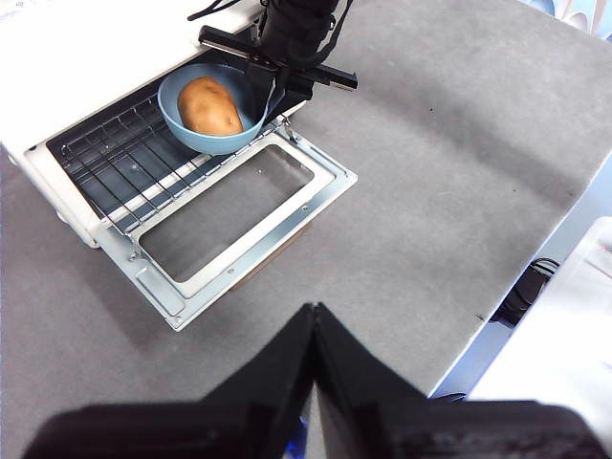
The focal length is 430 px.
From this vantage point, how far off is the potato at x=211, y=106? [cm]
About 50.1 centimeters.
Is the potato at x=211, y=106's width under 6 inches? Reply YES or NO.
YES.
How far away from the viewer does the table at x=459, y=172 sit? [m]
About 0.634 meters.
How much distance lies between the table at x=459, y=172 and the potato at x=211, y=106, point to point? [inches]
About 14.2 inches.
